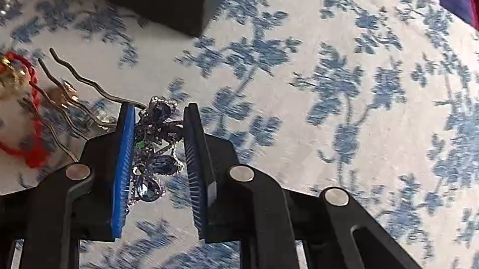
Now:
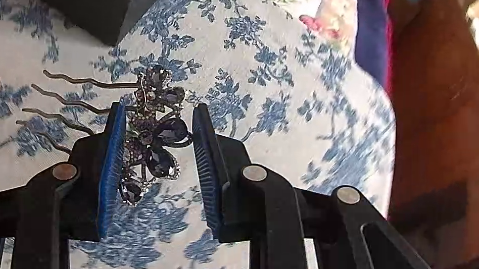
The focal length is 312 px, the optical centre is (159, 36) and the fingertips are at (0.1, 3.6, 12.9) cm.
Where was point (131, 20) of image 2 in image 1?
[212, 3]
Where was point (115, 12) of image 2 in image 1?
out of view
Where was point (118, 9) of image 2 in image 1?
out of view
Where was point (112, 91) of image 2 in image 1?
[205, 87]
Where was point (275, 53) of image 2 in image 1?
[375, 15]
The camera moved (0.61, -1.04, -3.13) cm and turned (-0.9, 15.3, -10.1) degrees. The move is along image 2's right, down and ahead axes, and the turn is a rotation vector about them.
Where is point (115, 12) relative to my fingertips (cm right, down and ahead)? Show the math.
Same point in image 1: out of view, so can't triangulate
Depth by eye ≈ 19.7 cm
Right of the camera = (x − centre x) × depth ÷ focal length = (115 − 159) × 19.7 ÷ 312 = -2.8 cm
Down from the camera = (y − centre y) × depth ÷ focal length = (12 − 36) × 19.7 ÷ 312 = -1.5 cm
From the fingertips = (right, down, depth) − fingertips = (-2.8, -1.5, 19.7) − (0.1, 3.6, 12.9) = (-2.9, -5.1, 6.8) cm
Is that point where the fingertips would close? no
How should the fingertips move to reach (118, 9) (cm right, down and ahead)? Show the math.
Same point in image 1: out of view, so can't triangulate
Depth by eye ≈ 19.3 cm
Right of the camera = (x − centre x) × depth ÷ focal length = (118 − 159) × 19.3 ÷ 312 = -2.5 cm
Down from the camera = (y − centre y) × depth ÷ focal length = (9 − 36) × 19.3 ÷ 312 = -1.7 cm
From the fingertips = (right, down, depth) − fingertips = (-2.5, -1.7, 19.3) − (0.1, 3.6, 12.9) = (-2.6, -5.3, 6.4) cm
Is that point where the fingertips would close? no
